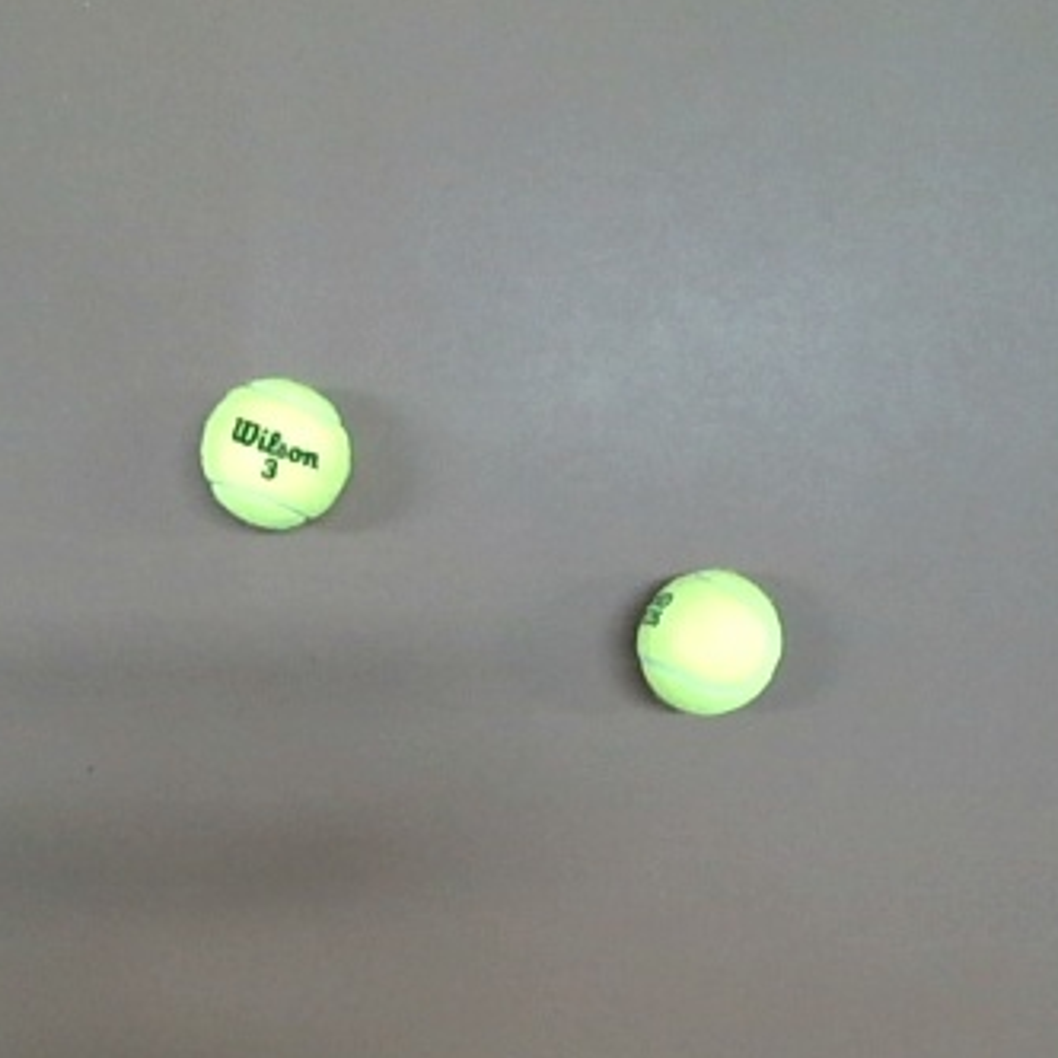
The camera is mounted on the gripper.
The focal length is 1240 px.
the ball located at 712,642 width	6.6 cm
